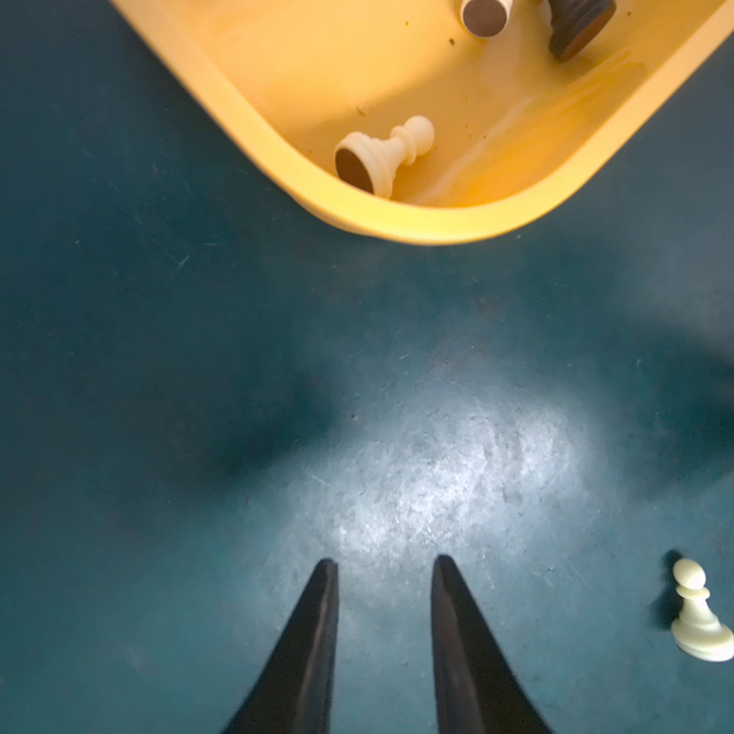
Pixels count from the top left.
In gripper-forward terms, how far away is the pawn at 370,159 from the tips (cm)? 6.9
